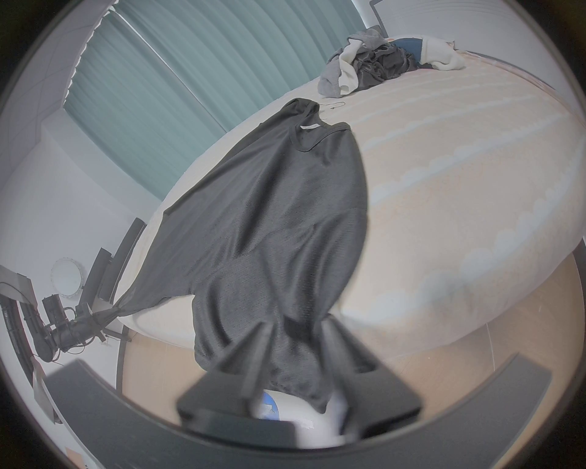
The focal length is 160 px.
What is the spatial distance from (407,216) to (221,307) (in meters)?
0.164

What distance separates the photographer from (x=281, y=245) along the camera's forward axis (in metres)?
0.124

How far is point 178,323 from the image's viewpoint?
0.541ft

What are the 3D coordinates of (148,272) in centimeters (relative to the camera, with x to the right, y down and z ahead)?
(-36.6, 9.5, 31.0)

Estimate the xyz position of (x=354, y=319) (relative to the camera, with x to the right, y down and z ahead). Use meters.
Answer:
(0.037, 0.051, 0.084)

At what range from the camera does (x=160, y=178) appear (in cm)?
176.8

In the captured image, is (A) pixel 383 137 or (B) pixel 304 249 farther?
(A) pixel 383 137

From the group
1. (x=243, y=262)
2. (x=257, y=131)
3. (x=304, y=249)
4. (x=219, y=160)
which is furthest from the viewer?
(x=219, y=160)

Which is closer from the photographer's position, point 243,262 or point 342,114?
point 243,262

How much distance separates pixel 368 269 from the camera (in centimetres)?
9.0

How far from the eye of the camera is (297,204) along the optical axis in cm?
14.4

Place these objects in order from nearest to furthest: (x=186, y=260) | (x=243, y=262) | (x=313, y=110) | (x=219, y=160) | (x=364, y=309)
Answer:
(x=364, y=309)
(x=243, y=262)
(x=186, y=260)
(x=313, y=110)
(x=219, y=160)

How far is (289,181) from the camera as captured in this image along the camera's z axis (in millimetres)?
176

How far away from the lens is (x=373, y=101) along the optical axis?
20.9cm

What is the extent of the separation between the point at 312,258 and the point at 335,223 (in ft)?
0.095

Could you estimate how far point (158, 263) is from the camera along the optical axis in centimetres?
29.3

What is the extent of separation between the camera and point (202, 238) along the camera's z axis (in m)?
0.217

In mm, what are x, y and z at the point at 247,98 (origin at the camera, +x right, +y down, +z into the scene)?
(-435, -1301, 1196)

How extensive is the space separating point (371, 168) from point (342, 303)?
0.117m

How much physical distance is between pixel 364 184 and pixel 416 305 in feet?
0.309

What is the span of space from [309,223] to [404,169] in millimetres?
94

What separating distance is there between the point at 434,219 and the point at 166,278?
352 millimetres

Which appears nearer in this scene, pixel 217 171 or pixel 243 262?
pixel 243 262
